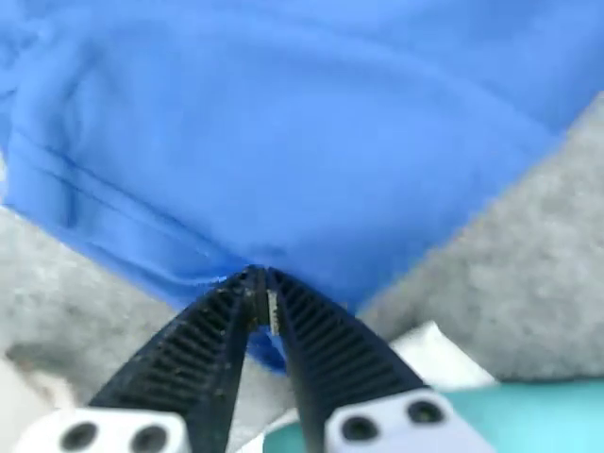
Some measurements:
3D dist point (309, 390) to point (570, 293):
10.5 centimeters
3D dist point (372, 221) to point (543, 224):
5.3 centimeters
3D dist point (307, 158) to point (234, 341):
5.3 centimeters
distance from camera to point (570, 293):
14.3 centimeters
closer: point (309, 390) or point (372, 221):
Point (309, 390)
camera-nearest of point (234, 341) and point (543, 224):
Point (234, 341)
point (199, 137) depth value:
12.2 centimeters
